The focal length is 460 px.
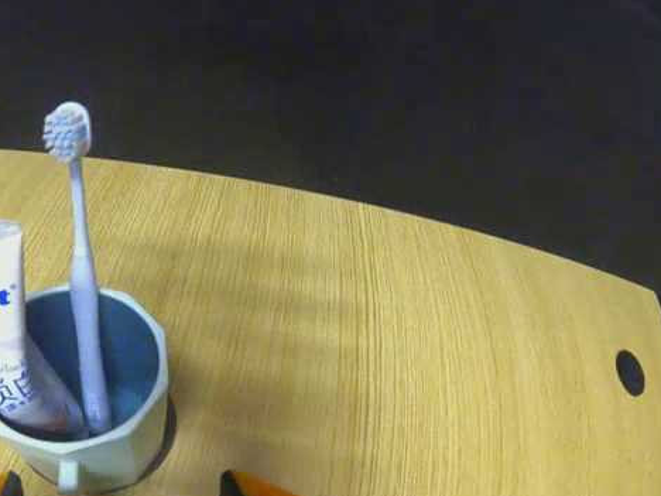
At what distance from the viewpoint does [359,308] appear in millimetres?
409

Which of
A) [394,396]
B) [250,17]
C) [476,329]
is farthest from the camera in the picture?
[476,329]

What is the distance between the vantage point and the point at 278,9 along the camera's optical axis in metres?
0.291

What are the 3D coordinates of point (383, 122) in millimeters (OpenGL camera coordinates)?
(55, 122, -389)

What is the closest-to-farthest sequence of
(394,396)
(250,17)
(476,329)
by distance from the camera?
(250,17) → (394,396) → (476,329)

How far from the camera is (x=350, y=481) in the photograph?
0.975 feet

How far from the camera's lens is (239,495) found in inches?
4.97

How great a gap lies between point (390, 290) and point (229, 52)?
0.274m

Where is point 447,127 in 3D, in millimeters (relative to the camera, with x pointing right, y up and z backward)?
(115, 119, -392)

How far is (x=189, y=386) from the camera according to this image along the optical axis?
29.9cm

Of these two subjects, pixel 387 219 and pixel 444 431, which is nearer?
pixel 444 431

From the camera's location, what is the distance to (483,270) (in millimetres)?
501

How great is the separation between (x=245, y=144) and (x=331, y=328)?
0.202 meters

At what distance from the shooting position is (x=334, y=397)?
0.340 metres

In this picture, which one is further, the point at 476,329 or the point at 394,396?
the point at 476,329

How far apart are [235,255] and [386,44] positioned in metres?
0.245

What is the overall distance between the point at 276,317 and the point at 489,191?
0.894 feet

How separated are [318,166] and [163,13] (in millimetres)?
214

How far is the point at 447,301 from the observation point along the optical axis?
0.454m

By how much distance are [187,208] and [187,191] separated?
0.99 inches

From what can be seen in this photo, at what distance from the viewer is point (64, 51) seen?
0.974 feet

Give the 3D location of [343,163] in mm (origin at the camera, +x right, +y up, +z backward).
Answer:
(17, 90, -435)

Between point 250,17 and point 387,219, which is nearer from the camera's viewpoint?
point 250,17
